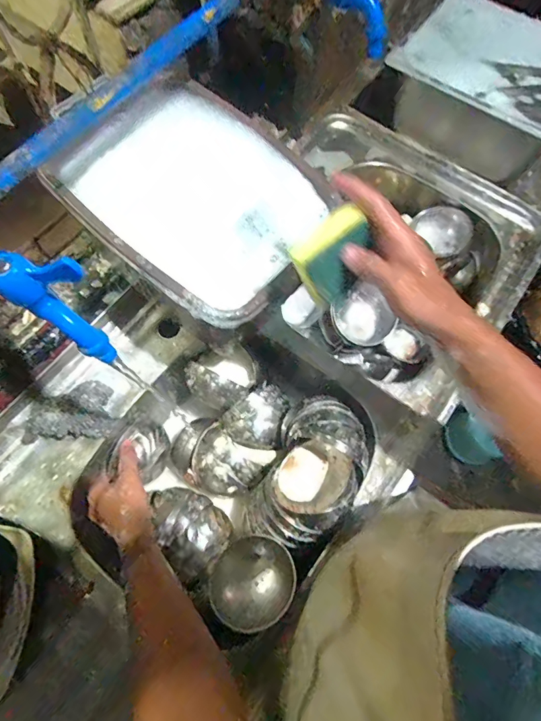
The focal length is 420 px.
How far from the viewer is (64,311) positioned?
0.310 m

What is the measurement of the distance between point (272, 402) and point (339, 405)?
4.11 inches

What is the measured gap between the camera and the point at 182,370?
2.171 ft

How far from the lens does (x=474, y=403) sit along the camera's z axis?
0.419m

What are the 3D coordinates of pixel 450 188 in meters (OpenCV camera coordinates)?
(0.332, -0.317, 0.772)

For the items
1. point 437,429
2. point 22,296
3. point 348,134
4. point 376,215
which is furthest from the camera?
point 348,134

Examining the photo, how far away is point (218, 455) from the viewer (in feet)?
2.050

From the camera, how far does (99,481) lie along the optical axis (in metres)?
0.584

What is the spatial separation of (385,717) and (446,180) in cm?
80.3

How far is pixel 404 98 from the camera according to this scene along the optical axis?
770 mm

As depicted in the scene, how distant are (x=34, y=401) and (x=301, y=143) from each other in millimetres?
641

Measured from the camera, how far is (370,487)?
0.574 m

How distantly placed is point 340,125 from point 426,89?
15.4cm

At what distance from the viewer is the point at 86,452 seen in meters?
0.581

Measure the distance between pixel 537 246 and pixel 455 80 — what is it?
320 millimetres

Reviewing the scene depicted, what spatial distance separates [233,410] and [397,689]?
446 mm

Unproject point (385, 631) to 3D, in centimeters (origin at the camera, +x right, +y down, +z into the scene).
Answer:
(7.4, 17.4, 26.9)

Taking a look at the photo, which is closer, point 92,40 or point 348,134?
point 92,40

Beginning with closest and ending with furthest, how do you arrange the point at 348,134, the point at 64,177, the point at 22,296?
the point at 22,296 < the point at 64,177 < the point at 348,134

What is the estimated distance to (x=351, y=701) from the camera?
0.243 m

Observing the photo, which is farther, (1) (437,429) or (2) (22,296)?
(1) (437,429)

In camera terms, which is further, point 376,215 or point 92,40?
point 92,40

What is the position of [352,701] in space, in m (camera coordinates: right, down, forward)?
(0.047, 0.197, 0.242)
